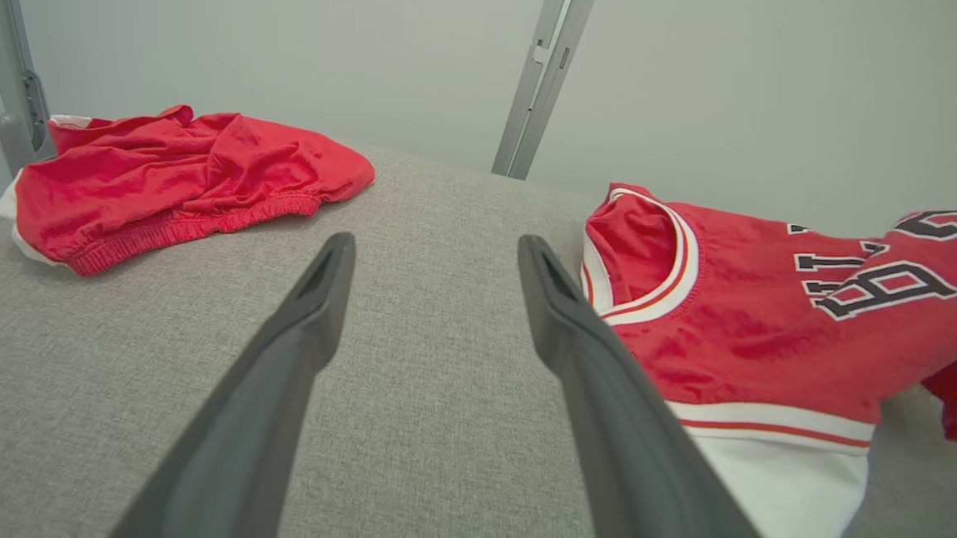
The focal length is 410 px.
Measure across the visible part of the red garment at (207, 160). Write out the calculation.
Actual span ≈ 25.6 cm
Edges: (18, 212), (314, 132)
Span in pixels = √((314 − 18)² + (212 − 132)²) = 307 px
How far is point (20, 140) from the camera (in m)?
0.636
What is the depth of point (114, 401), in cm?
18.8
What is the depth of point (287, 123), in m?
0.827
